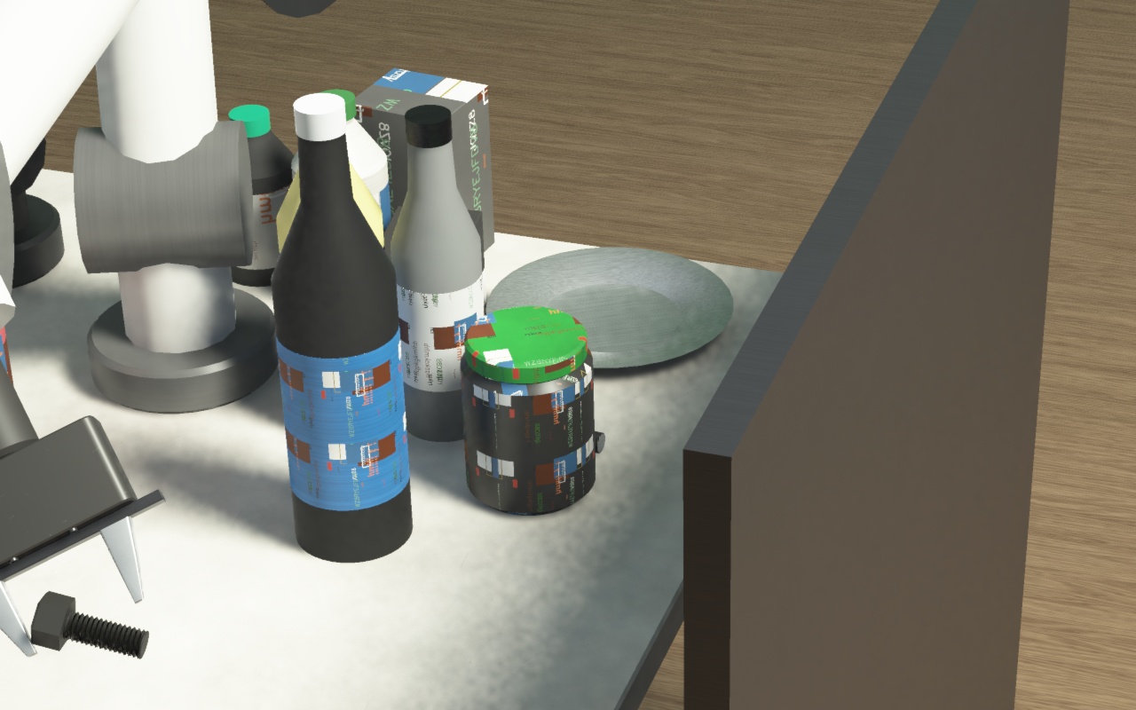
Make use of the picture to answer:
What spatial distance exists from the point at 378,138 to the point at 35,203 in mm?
292

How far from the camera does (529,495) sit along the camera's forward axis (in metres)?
1.633

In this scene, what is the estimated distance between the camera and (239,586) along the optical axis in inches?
62.54

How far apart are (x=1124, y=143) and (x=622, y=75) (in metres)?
0.741

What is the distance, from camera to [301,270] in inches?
59.64

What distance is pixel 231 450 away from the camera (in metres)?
1.726

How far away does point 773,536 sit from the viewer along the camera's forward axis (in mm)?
1095

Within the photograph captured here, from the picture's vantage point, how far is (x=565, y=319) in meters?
1.638

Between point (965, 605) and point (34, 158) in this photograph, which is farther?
point (34, 158)

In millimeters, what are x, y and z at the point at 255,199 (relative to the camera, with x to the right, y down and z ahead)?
(-233, -116, 1889)

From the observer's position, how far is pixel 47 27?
1480 mm

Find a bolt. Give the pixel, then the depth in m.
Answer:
(69, 625), 1.316 m

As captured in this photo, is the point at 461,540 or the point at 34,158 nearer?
the point at 461,540

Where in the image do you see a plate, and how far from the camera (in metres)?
[625, 301], 1.884 metres

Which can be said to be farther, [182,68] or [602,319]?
[602,319]

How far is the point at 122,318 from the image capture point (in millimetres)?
1818

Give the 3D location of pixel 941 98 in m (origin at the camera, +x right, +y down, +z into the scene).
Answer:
(0.195, -0.134, 1.329)

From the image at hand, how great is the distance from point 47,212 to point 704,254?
4.662ft

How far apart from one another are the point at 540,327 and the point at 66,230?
0.549 m
